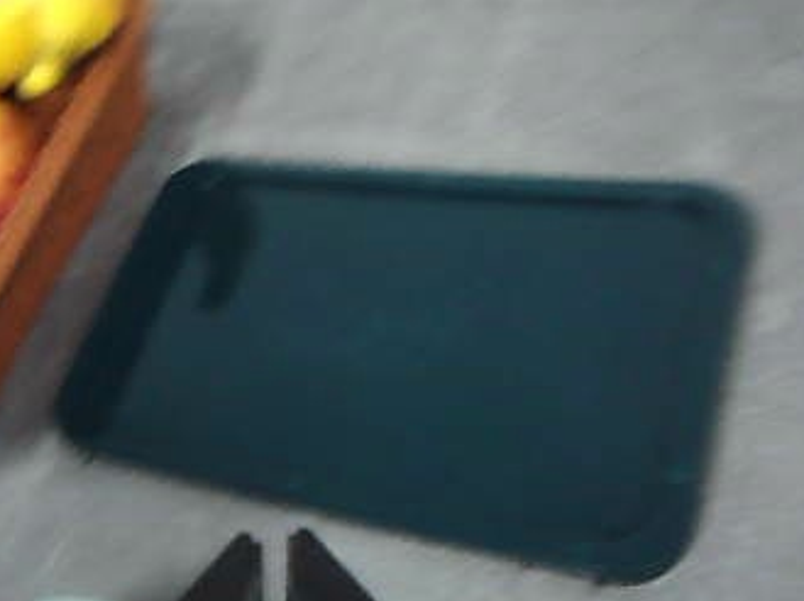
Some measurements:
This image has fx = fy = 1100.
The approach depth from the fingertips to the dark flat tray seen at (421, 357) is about 29 centimeters.
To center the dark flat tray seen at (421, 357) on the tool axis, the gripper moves 6 centimeters to the right and 10 centimeters down.
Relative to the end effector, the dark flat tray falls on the right.
